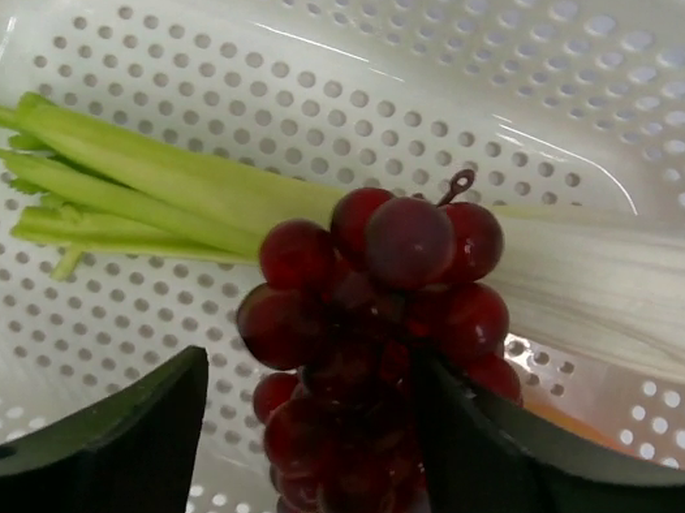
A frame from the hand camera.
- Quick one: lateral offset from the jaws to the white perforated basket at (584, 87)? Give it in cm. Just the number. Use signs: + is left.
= -9.6
